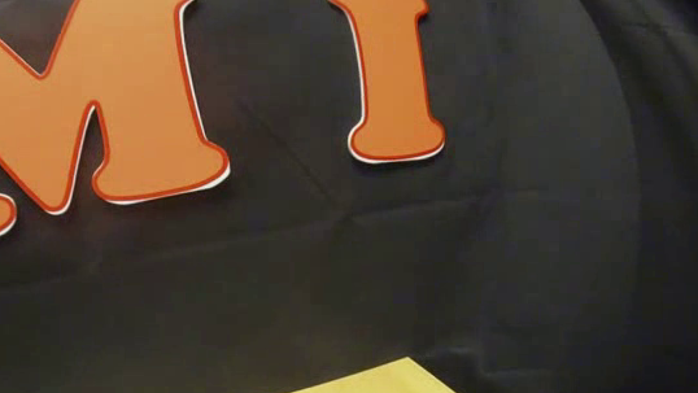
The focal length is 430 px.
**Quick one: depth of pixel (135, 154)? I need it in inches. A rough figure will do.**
~16 in

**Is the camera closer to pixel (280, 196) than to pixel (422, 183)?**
yes

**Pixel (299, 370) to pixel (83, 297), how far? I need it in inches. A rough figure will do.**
~13 in

